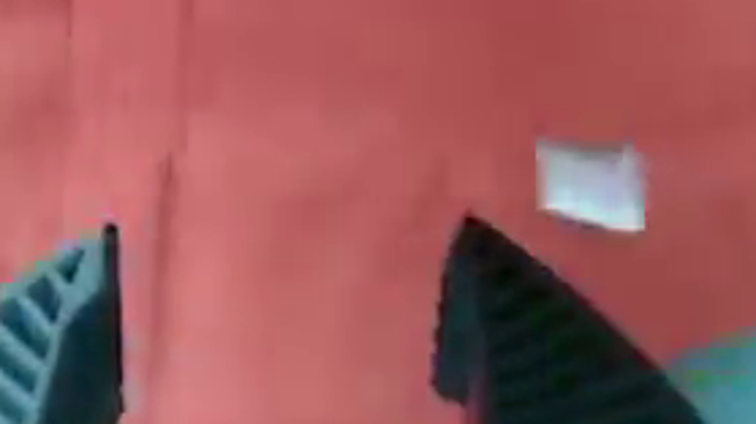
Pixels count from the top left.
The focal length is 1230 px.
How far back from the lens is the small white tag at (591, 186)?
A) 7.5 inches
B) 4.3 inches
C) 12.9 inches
A
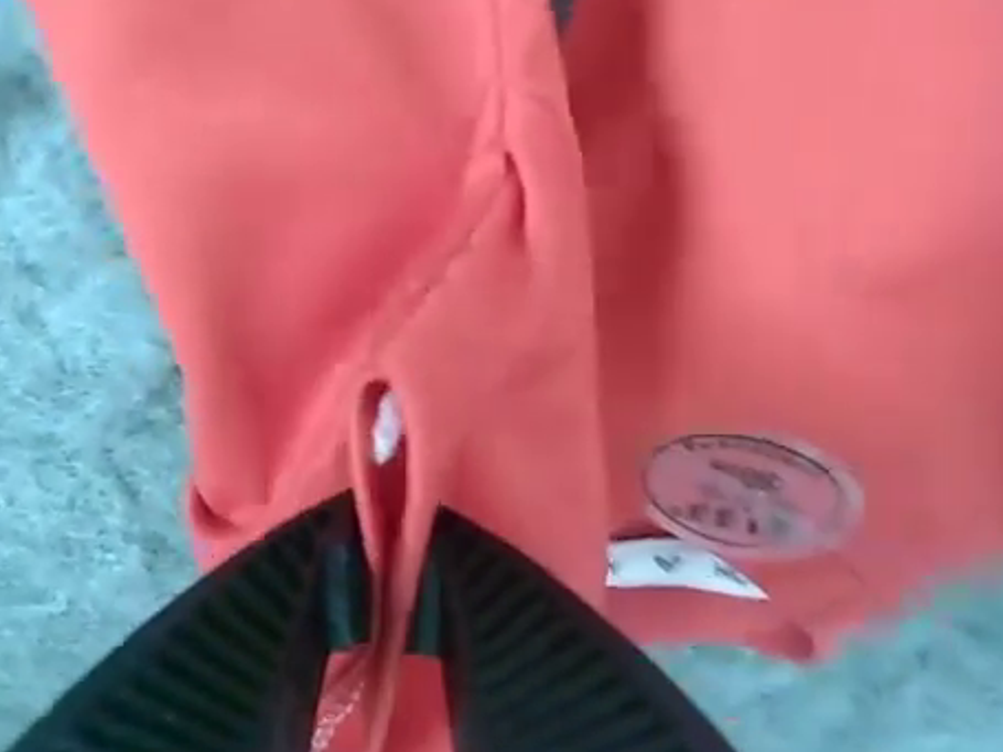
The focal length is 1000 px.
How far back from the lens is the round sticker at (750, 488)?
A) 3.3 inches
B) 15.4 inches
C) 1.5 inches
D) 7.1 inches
D
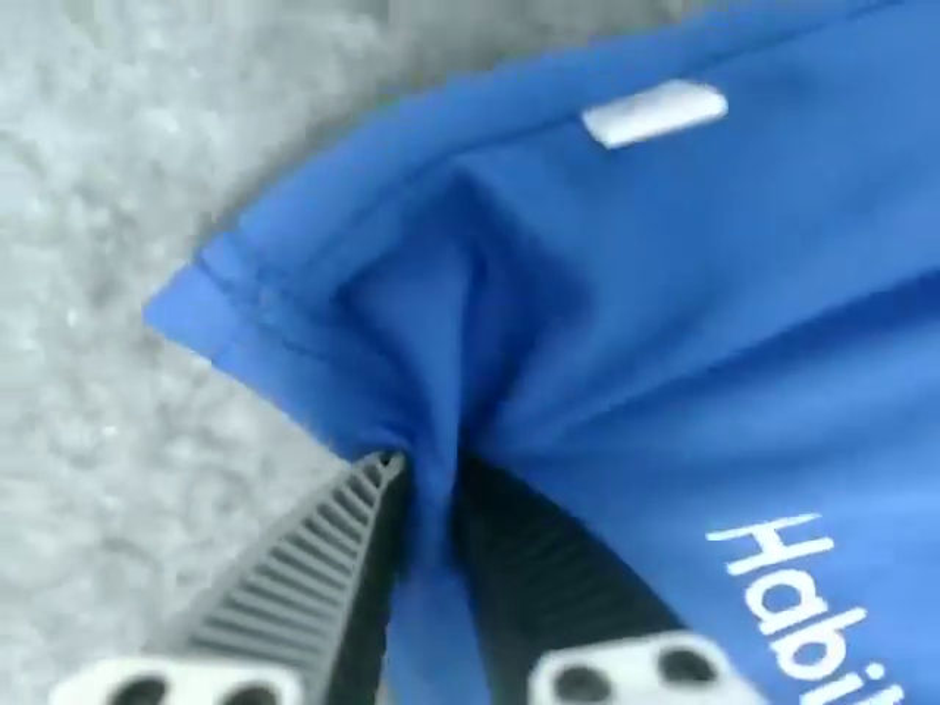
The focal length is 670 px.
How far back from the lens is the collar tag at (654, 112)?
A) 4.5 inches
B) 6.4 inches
A
